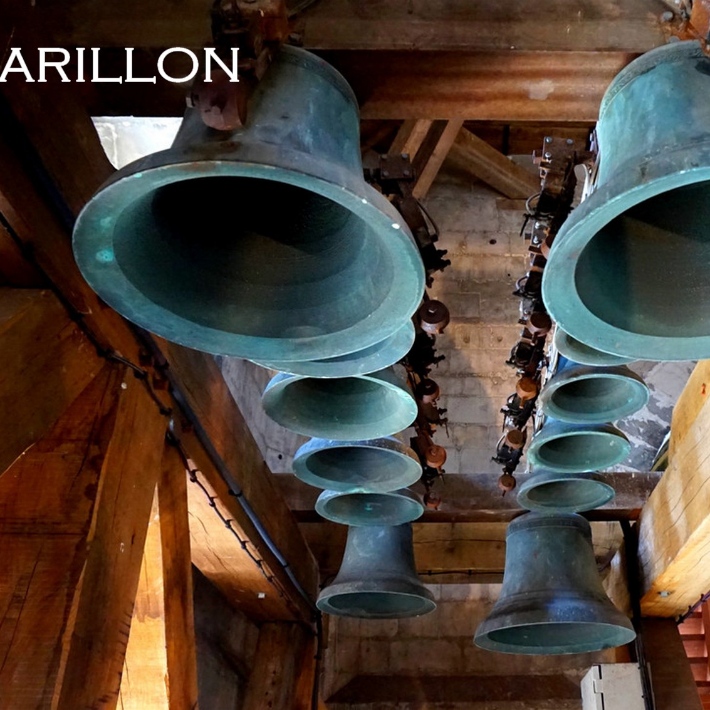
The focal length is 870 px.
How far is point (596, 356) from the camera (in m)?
2.64
